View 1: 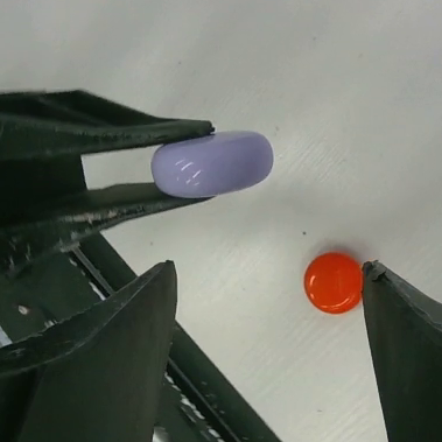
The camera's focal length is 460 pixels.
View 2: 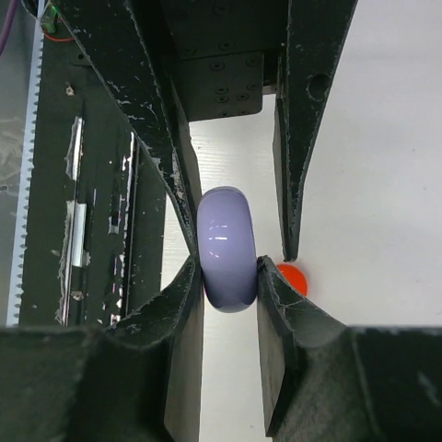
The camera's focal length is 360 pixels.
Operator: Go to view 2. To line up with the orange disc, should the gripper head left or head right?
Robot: right
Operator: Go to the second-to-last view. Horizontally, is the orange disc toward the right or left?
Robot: right
